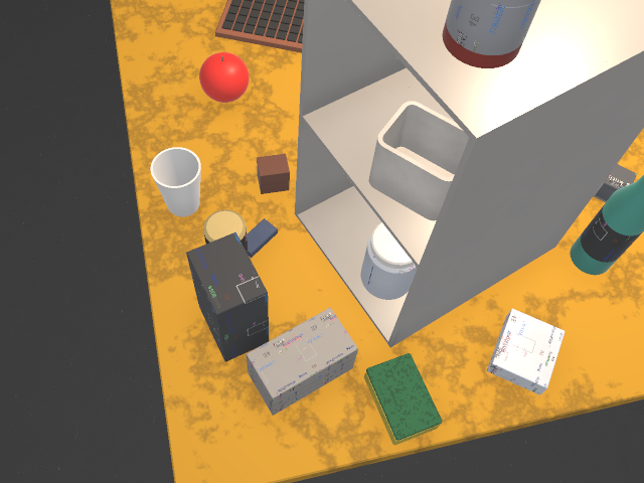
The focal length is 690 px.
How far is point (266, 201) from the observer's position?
3.390 feet

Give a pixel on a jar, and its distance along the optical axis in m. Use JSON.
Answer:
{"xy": [386, 266], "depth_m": 0.877}

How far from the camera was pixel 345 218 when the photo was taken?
1.02 metres

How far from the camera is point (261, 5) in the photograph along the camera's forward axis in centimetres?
121.0

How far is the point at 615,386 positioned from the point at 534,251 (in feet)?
0.68

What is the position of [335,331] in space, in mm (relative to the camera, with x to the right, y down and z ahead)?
(17, 112, 857)

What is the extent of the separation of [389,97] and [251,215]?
0.29m

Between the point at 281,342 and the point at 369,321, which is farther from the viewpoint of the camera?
the point at 369,321

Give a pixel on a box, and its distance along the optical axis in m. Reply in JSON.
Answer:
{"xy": [230, 296], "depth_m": 0.781}

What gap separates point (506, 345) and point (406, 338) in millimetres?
132

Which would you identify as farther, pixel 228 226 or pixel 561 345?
pixel 561 345

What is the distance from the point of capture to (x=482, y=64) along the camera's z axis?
0.56 metres

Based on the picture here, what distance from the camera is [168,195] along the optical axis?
0.95m

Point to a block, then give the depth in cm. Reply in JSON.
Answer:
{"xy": [260, 236], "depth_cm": 98.8}

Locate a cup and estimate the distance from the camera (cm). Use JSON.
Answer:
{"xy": [178, 173], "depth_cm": 100.0}

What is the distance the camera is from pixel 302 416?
2.886ft

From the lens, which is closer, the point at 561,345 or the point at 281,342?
the point at 281,342

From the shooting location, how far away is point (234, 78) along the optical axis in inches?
42.04

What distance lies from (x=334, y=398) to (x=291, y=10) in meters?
0.69

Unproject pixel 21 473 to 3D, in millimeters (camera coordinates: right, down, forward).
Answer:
(-663, 512, 1513)

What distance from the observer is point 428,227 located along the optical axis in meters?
0.76
